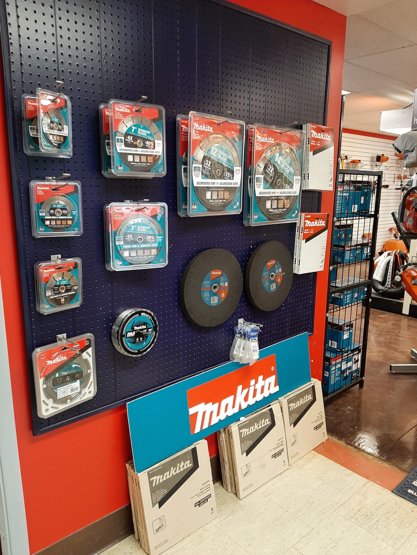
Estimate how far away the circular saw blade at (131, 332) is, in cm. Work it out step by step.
Edges: (134, 308), (134, 357)
Real size ≈ 19.1 cm
Size in the image = 357 - 308 = 49 px
Focal length ≈ 420 px
Depth = focal length × real size / size in the image = 420 × 19.1 / 49 = 163.7 cm
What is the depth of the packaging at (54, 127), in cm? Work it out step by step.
Edges: (53, 91), (56, 157)
Real size ≈ 19.3 cm
Size in the image = √((56 - 53)² + (157 - 91)²) = 66 px
Depth = focal length × real size / size in the image = 420 × 19.3 / 66 = 122.8 cm
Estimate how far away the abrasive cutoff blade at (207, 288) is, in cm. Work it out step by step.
Edges: (211, 248), (211, 327)
Real size ≈ 35.1 cm
Size in the image = 327 - 248 = 79 px
Depth = focal length × real size / size in the image = 420 × 35.1 / 79 = 186.6 cm
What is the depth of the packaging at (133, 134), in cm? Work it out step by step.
Edges: (137, 101), (137, 178)
Real size ≈ 26.3 cm
Size in the image = 178 - 101 = 77 px
Depth = focal length × real size / size in the image = 420 × 26.3 / 77 = 143.5 cm
